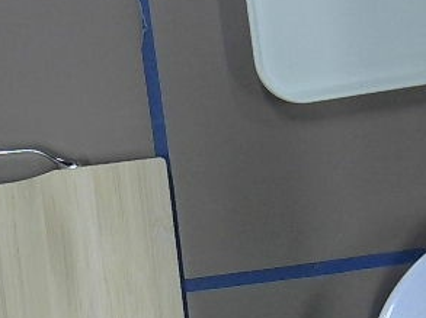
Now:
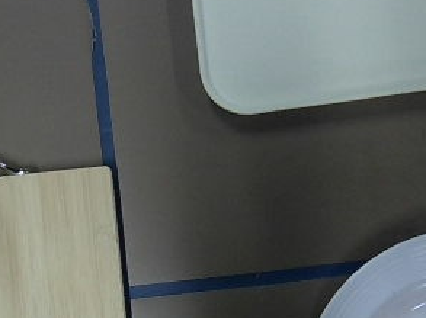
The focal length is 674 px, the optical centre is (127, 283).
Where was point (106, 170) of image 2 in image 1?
[161, 162]
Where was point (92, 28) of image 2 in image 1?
[143, 18]
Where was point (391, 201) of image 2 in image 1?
out of view
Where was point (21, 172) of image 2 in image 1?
[73, 165]
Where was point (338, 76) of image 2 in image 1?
[393, 62]
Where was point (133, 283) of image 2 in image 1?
[188, 276]
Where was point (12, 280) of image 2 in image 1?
[66, 276]
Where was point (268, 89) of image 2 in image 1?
[323, 77]
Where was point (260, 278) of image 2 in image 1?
[318, 268]
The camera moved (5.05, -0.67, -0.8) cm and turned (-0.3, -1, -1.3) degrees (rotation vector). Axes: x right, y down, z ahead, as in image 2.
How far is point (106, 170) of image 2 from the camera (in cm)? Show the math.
In image 1: (161, 162)
Lens distortion: small
With the camera's turn undone = (161, 162) rotated by (0.3, 1, 1.3) degrees = (176, 159)
Disparity in x = 176 − 106 = 70 px
Pixels from centre = 176 − 127 = 49 px
Depth = (focal length × move right − pixels from centre × move ahead) ÷ disparity = (674 × 5.05 − 49 × (-0.8)) ÷ 70 = (3403.7 − (-39.2)) ÷ 70 = 3442.9 ÷ 70 = 49.2 cm
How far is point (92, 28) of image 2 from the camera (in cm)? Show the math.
In image 1: (143, 18)
Lens distortion: small
With the camera's turn undone = (143, 18) rotated by (0.3, 1, 1.3) degrees = (161, 14)
Disparity in x = 161 − 92 = 69 px
Pixels from centre = 161 − 127 = 34 px
Depth = (focal length × move right − pixels from centre × move ahead) ÷ disparity = (674 × 5.05 − 34 × (-0.8)) ÷ 69 = (3403.7 − (-27.2)) ÷ 69 = 3430.9 ÷ 69 = 49.7 cm
